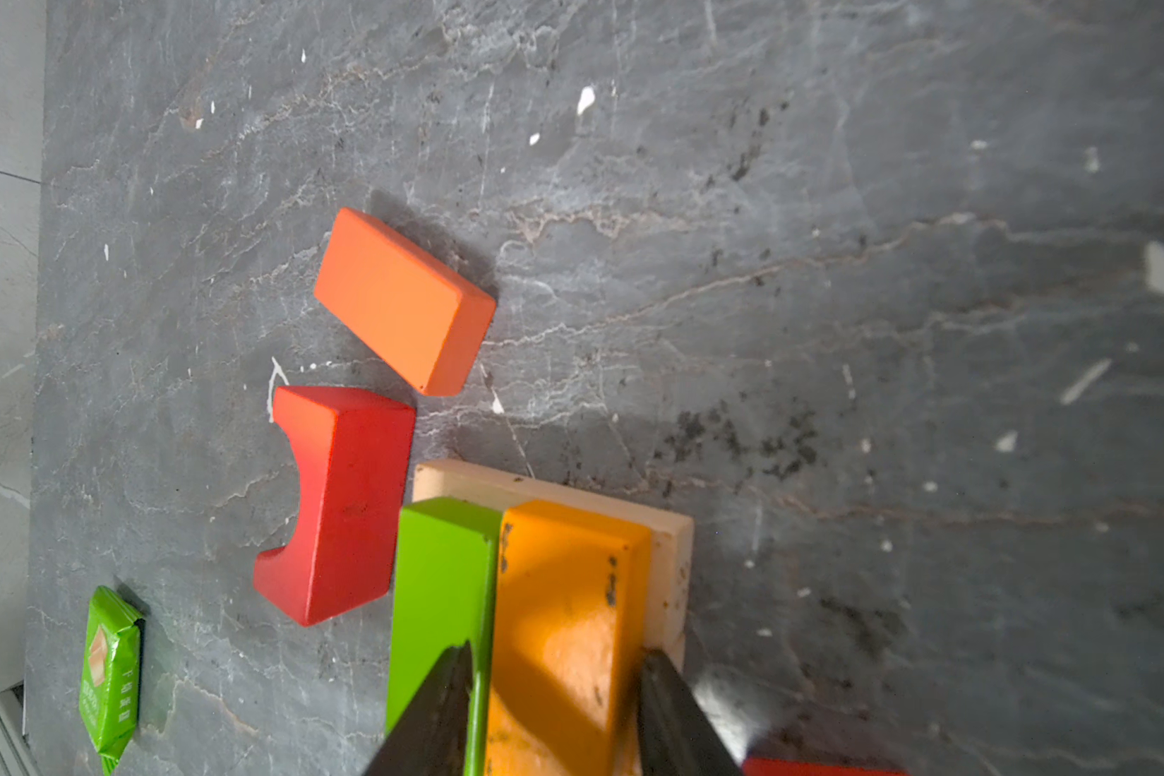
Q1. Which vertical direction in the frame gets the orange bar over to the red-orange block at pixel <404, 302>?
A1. up

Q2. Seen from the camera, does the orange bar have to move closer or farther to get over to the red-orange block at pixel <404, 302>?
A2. farther

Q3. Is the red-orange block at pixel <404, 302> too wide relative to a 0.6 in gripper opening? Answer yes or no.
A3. yes

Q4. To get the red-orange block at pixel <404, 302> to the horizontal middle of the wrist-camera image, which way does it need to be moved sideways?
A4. right

